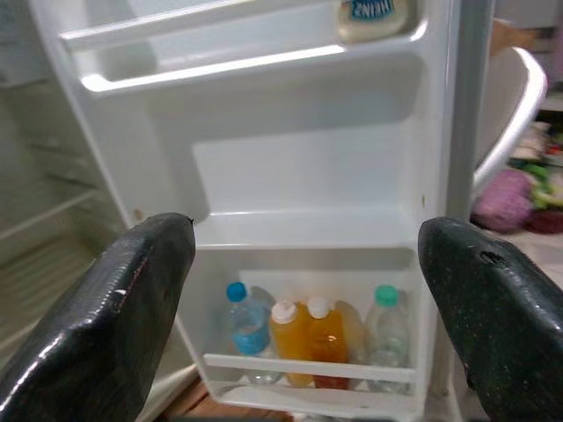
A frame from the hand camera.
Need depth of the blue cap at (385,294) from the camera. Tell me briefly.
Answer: Roughly 491 millimetres from the viewpoint.
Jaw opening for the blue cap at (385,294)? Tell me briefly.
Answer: Close to 31 millimetres.
